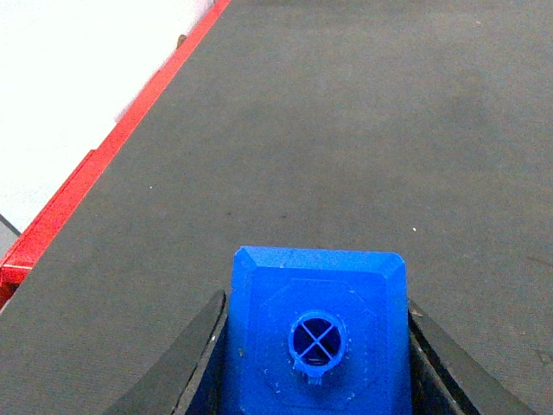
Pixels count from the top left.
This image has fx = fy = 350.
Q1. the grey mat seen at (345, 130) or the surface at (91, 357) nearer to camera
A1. The surface at (91, 357)

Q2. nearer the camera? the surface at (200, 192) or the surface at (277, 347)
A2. The surface at (277, 347)

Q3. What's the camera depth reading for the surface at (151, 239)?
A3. 16.7 inches

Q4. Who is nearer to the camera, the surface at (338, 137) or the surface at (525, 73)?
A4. The surface at (338, 137)

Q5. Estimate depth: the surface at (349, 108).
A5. 22.8 inches

